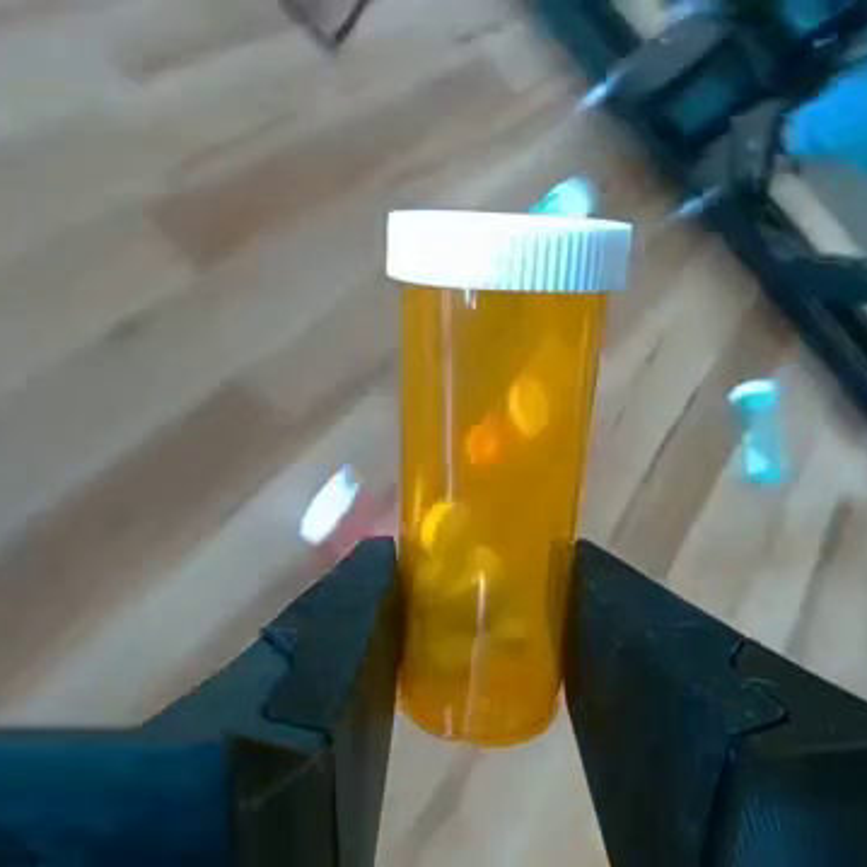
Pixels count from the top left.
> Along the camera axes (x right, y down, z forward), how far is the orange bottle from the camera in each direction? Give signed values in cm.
0.9, -1.8, 8.4
